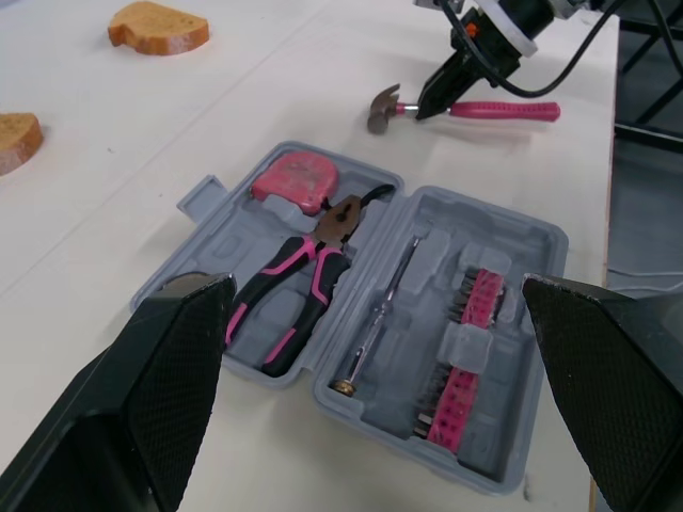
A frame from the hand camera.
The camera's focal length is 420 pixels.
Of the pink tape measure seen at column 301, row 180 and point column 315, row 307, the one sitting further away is the pink tape measure seen at column 301, row 180.
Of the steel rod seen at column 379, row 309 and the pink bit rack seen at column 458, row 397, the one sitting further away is the steel rod.
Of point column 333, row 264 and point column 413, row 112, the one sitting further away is point column 413, row 112.
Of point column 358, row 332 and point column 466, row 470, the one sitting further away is point column 358, row 332.
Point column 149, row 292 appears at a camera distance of 276mm.
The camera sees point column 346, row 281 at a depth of 286mm.
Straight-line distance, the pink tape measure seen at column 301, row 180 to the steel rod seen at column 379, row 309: 131mm.
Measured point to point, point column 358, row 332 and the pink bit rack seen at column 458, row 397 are 71mm apart.
